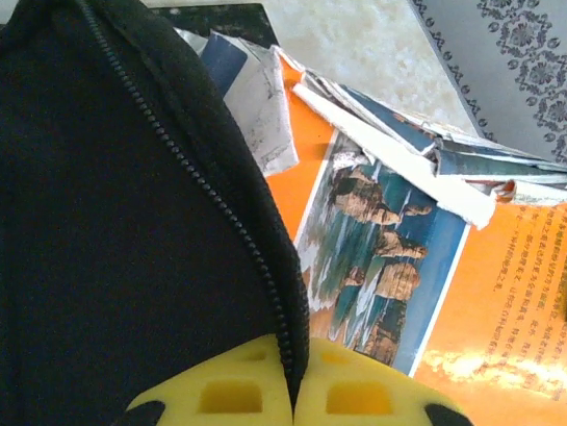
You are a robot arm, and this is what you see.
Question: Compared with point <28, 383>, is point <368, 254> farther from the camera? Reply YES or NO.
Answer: NO

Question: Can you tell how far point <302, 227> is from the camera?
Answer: approx. 13.4 centimetres

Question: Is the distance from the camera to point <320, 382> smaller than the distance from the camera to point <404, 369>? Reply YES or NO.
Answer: YES

